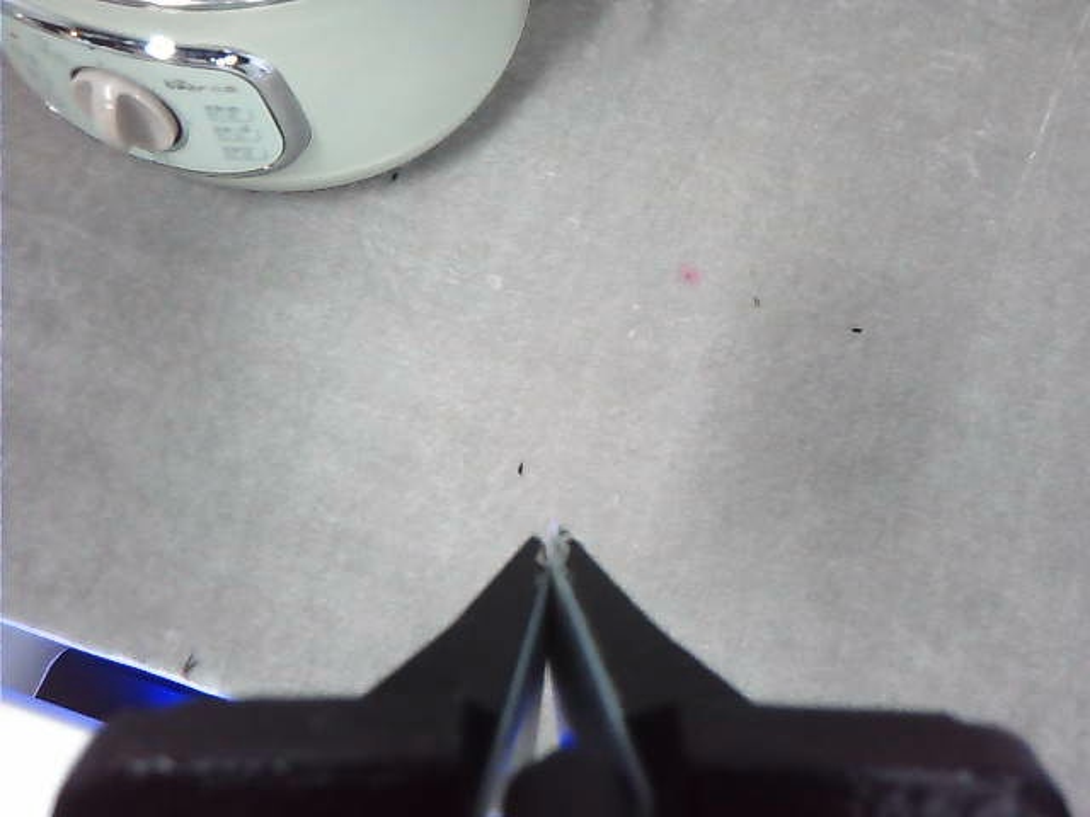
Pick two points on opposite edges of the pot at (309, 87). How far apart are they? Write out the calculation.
Physical span ≈ 19.1 cm
Edge pixels: (38, 96), (486, 96)
Apparent span = 486 - 38 = 448 px
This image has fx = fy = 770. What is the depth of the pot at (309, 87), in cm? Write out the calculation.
Distance from the camera = focal length × physical span / apparent span = 770 × 19.1 / 448 = 32.8 cm
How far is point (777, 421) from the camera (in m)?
0.379
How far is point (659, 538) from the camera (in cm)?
36.0
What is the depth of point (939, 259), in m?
0.409
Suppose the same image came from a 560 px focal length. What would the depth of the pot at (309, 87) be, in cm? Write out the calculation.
Distance from the camera = focal length × physical span / apparent span = 560 × 19.1 / 448 = 23.9 cm
